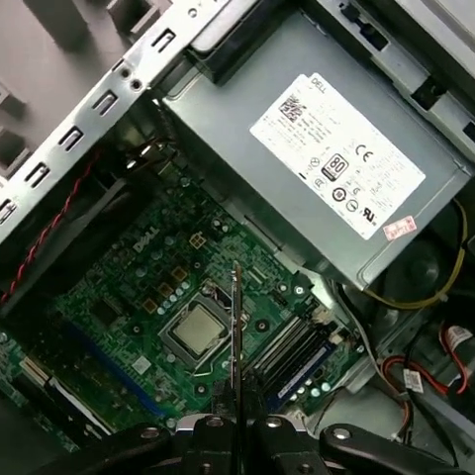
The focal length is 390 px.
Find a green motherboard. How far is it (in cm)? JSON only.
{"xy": [135, 340], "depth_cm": 33.2}
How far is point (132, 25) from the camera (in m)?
0.323
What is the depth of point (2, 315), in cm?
18.9
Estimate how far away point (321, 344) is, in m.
0.317
